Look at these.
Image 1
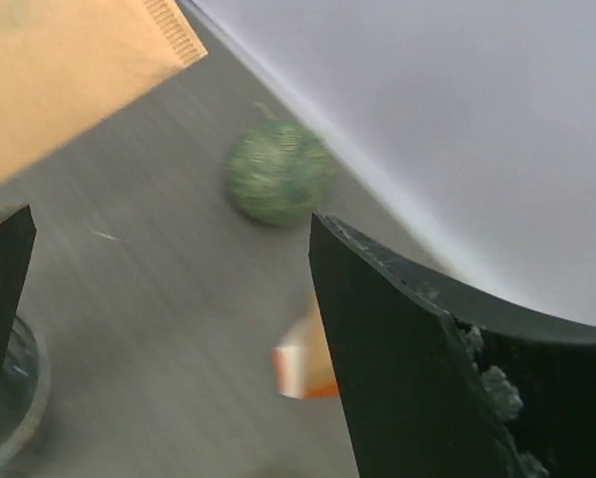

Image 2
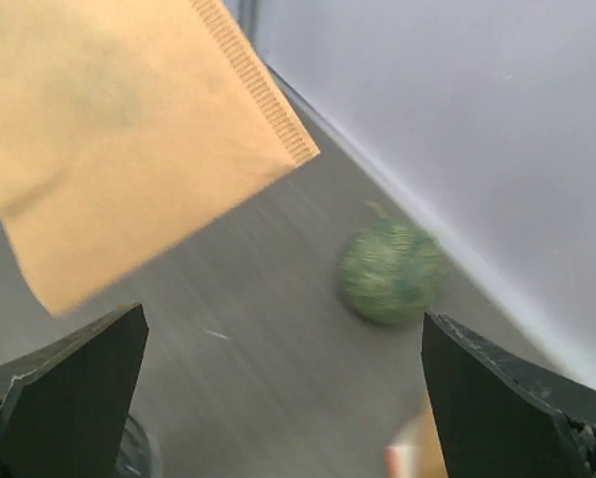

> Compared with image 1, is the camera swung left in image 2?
yes
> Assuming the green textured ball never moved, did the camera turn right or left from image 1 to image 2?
left
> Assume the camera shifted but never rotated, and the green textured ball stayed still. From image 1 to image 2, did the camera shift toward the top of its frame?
yes
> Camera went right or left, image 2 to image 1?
right
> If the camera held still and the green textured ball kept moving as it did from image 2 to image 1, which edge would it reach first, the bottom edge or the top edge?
the top edge
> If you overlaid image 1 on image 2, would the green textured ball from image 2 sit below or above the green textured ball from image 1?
below
